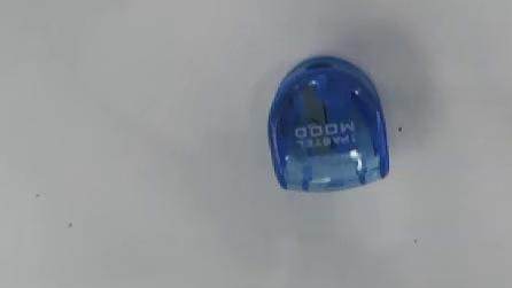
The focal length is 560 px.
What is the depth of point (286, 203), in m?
0.20
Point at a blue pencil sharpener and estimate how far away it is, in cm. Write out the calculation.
Location: (327, 138)
Endpoints: (317, 57), (334, 189)
Apparent span = sqrt((334 - 317)**2 + (189 - 57)**2) = 133 px
Real span ~ 4.2 cm
Distance from the camera = focal length * real span / apparent span = 560 * 4.2 / 133 = 17.7 cm
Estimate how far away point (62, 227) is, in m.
0.21
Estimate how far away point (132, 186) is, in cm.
20.0
